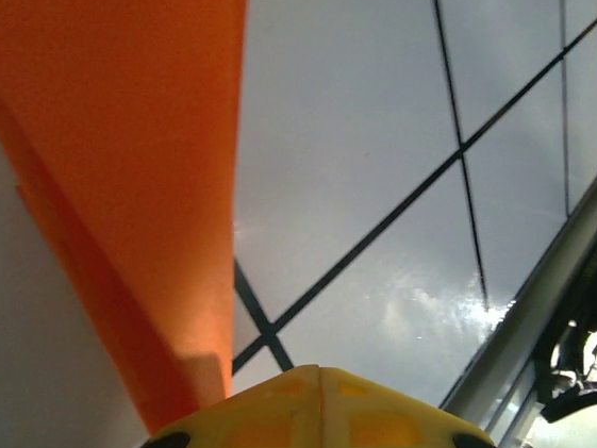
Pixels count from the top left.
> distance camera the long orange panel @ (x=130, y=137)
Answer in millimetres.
Roughly 77 mm.
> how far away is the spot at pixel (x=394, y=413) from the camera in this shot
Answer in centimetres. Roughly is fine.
Close to 7 cm.
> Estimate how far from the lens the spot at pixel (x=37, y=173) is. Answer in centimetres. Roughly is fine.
The depth is 7 cm.
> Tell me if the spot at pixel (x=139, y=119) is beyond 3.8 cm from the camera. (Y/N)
Y.
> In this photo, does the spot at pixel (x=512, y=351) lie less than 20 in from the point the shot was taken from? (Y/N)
Y.
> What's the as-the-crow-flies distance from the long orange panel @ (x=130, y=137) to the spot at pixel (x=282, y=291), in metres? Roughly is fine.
I'd say 0.05 m.
